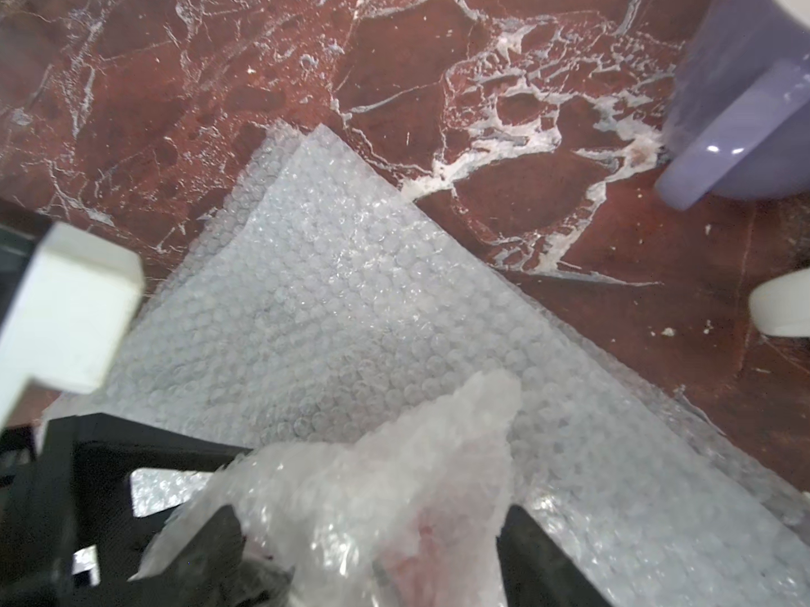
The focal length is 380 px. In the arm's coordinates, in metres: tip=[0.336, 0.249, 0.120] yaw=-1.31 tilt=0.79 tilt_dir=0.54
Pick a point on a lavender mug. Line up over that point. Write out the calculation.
Lavender mug: at (795, 94)
Going straight down, the gripper lands at: (424, 478)
Gap right in the picture ~ 0.129 m
Gap up in the picture ~ 0.116 m
Picture right, in the arm's axes = (cos(yaw), sin(yaw)) = (cos(-1.31), sin(-1.31)) = (0.258, -0.966)
Picture up, in the arm's axes = (-sin(yaw), cos(yaw)) = (0.966, 0.258)
Move = gap right * picture right + gap up * picture up = 0.129 * (0.258, -0.966) + 0.116 * (0.966, 0.258) = (0.145, -0.095) m
Goal = tip + move = (0.336, 0.249) + (0.145, -0.095) = (0.481, 0.154) m
Distance to move = sqrt(0.145**2 + (-0.095)**2) = 0.173 m
Already lined up (within 0.02 m)? 0.173 >= 0.02, so no
